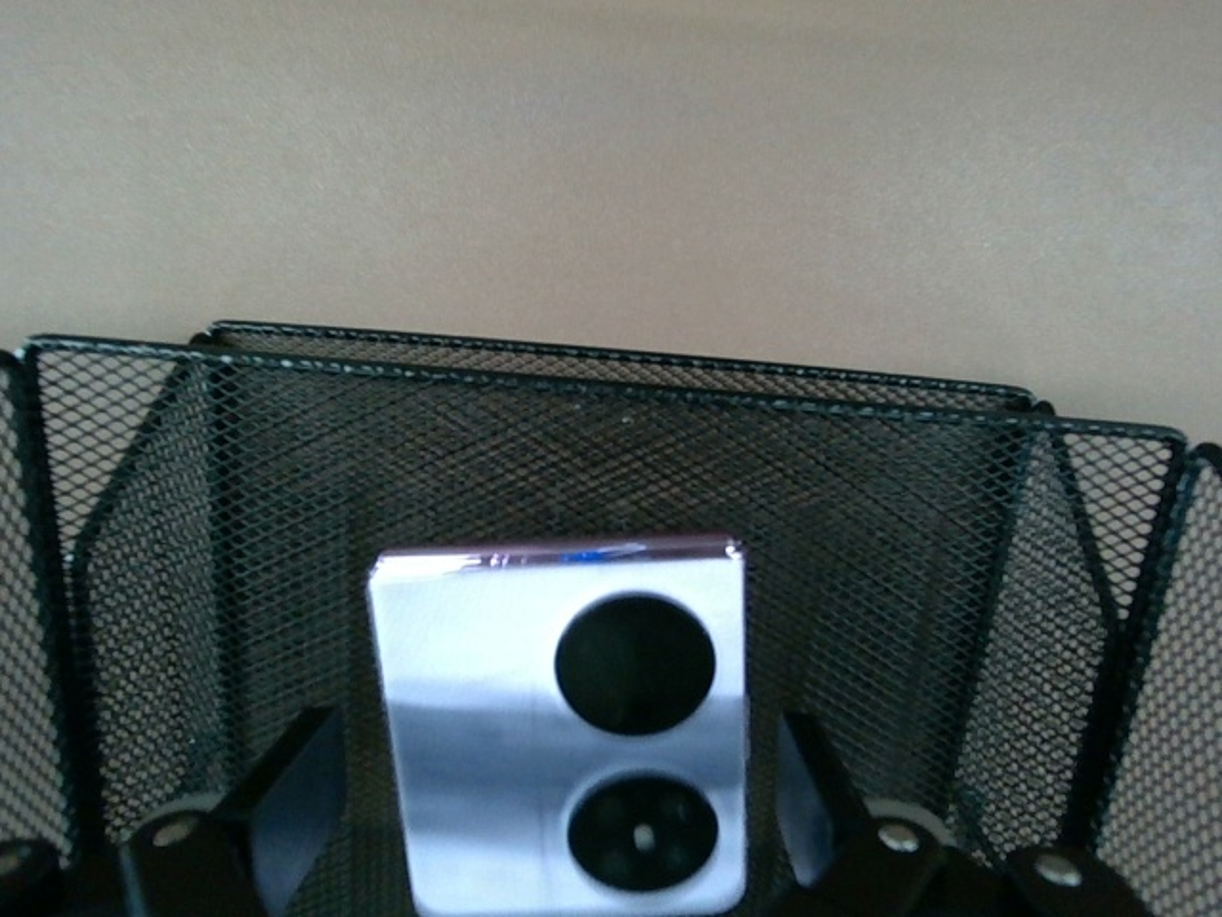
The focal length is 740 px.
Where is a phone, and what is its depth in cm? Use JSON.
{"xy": [566, 738], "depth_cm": 13.6}
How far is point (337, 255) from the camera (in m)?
0.208
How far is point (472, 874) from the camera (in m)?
0.143
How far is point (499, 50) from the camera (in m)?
0.196
